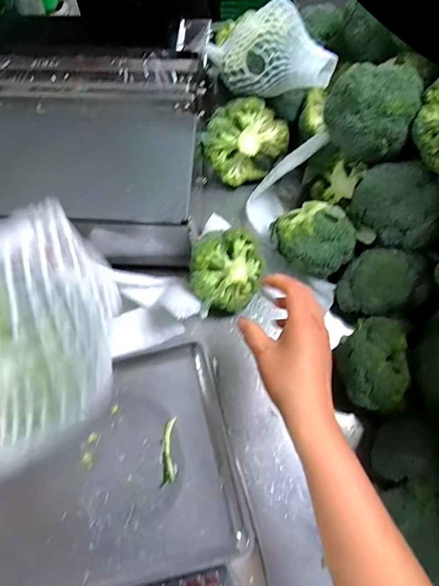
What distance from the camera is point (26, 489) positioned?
0.452 meters

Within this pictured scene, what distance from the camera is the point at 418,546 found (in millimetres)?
452

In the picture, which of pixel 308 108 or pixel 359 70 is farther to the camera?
pixel 308 108

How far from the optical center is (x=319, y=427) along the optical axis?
1.110 ft

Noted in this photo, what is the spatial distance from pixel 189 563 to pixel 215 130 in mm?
573

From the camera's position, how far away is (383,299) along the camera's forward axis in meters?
0.552

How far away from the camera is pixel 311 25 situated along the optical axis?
2.299 ft

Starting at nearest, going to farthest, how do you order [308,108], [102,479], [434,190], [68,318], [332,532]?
[68,318] → [332,532] → [102,479] → [434,190] → [308,108]

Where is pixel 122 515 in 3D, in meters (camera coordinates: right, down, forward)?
(-0.109, 0.249, 0.454)

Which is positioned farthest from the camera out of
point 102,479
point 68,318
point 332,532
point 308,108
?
point 308,108

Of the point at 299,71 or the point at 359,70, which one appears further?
the point at 299,71

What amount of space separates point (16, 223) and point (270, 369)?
23.0 cm

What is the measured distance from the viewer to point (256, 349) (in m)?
0.378

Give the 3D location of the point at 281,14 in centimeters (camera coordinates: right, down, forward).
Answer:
(8.4, -38.0, 55.3)

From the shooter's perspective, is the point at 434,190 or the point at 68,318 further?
the point at 434,190

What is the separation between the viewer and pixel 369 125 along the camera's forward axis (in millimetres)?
491

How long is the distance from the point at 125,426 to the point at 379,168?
0.464 metres

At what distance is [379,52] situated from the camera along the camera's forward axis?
23.17 inches

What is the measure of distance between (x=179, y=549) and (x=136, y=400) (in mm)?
166

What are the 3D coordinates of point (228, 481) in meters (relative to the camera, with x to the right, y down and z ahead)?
(0.010, 0.215, 0.461)

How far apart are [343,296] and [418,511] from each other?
0.920 feet

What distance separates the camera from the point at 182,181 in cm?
51.4

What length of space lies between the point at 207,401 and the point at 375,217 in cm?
32.2
